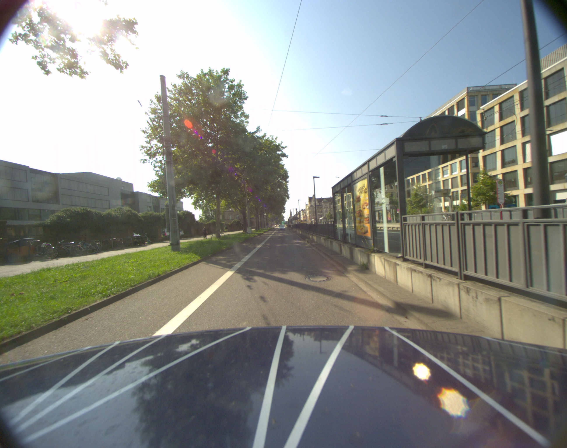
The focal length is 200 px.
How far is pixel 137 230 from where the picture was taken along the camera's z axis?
23344 mm

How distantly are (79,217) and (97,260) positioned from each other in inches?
258

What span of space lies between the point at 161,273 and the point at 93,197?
66789 millimetres

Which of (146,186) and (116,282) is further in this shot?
(146,186)

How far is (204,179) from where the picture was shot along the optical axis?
18379 millimetres

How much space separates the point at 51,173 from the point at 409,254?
223 feet

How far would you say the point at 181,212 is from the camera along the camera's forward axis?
33.3 metres

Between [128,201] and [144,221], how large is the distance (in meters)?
57.0

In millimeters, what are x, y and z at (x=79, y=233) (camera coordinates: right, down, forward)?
(-15722, 578, 15296)

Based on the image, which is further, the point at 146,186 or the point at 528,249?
the point at 146,186

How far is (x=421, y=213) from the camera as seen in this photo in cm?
5067

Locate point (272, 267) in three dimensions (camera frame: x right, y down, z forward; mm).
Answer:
(-464, 1579, 7549)

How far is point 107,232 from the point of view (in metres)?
17.8

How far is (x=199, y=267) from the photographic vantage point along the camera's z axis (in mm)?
8294

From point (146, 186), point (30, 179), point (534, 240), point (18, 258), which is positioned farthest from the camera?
point (30, 179)

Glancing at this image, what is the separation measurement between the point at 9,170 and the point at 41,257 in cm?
4636

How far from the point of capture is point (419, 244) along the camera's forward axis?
3.55 m

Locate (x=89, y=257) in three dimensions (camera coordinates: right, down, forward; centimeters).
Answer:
(-1242, 200, 1268)

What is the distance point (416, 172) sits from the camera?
6.19 meters

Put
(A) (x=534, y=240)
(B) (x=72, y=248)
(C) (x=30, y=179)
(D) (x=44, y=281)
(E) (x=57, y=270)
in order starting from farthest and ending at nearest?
(C) (x=30, y=179) > (B) (x=72, y=248) > (E) (x=57, y=270) > (D) (x=44, y=281) > (A) (x=534, y=240)

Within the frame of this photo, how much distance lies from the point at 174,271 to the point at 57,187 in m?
61.5

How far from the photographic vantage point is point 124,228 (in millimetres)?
19602

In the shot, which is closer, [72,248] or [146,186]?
[72,248]
